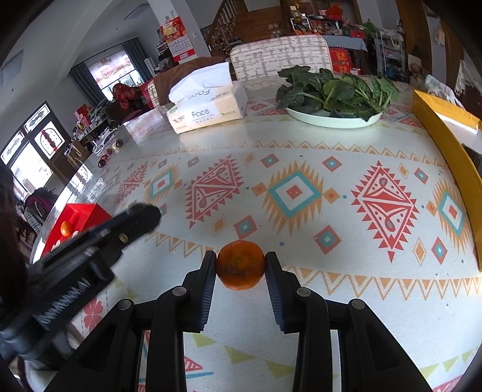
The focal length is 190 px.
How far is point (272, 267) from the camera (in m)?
0.098
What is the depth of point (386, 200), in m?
0.128
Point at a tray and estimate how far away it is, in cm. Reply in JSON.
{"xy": [84, 211], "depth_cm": 28.1}
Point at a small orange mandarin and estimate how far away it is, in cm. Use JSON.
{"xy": [240, 264], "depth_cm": 10.8}
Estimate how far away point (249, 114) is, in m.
0.299
